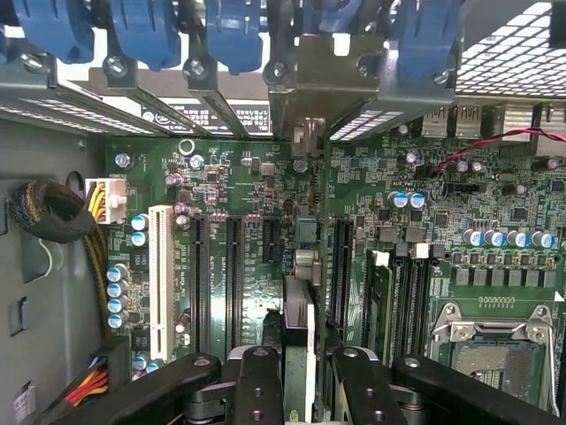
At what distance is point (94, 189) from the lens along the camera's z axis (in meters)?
0.172

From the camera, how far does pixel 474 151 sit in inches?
7.67

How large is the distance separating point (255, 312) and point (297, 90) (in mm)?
145

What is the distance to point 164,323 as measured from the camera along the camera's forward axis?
0.630 feet

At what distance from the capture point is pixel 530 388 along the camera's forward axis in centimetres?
21.1

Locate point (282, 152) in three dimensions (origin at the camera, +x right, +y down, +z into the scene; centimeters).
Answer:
(0.0, -3.6, 19.6)

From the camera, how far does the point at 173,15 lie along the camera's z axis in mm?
77

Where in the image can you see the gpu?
(299, 323)

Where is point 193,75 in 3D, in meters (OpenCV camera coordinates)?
(-0.022, -0.035, 0.087)

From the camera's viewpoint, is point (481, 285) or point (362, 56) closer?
point (362, 56)

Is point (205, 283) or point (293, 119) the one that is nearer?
point (293, 119)

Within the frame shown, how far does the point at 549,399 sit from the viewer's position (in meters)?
0.212

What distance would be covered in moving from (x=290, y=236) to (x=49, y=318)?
0.126m

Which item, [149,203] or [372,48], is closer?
[372,48]

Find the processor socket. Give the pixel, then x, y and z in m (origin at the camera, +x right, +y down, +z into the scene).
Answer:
(495, 345), at (0.129, 0.078, 0.208)

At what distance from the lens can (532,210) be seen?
0.201 metres

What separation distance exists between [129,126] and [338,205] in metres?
0.115

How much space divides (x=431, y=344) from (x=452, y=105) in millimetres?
137

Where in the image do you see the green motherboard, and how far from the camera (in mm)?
(495, 187), 199 mm

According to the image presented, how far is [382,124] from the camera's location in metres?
0.127
